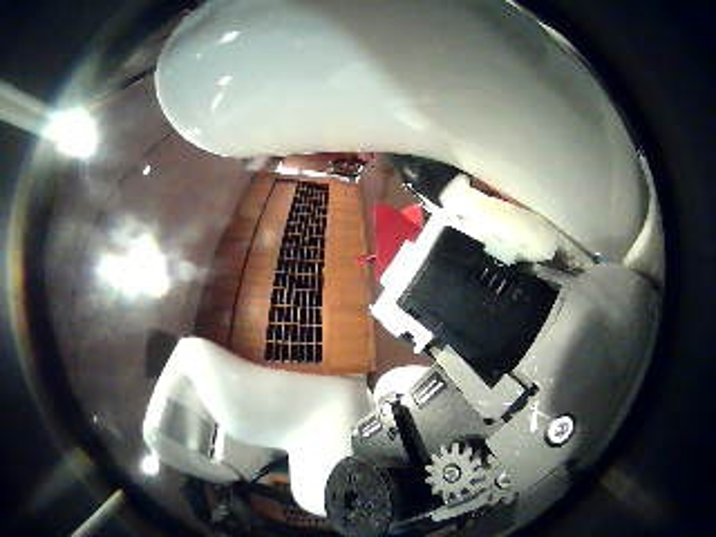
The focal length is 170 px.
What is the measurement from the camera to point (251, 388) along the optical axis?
107 millimetres

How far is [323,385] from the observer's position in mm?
138

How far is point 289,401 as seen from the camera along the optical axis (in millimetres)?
111

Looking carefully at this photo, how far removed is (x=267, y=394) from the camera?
0.108 meters

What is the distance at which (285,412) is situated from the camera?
0.329 ft

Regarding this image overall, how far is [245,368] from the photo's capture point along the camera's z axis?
12.3 cm

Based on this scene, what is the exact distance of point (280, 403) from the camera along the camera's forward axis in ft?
0.346
